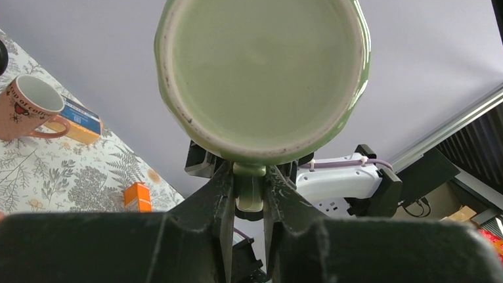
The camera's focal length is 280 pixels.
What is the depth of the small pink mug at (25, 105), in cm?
41.5
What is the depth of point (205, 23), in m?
0.098
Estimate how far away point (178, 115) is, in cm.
10.5
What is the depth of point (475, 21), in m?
0.725
